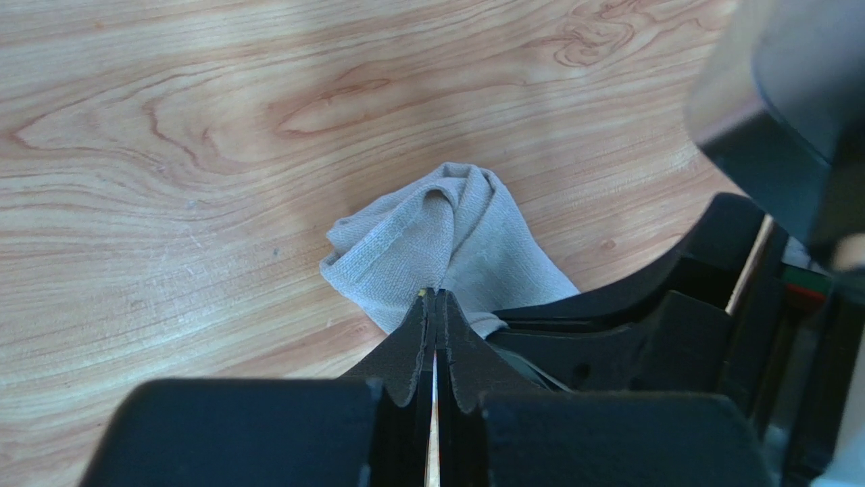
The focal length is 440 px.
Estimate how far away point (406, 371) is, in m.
0.08
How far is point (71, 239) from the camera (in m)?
0.15
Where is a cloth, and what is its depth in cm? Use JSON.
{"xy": [440, 235], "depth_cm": 16.1}
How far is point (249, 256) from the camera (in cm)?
17.5
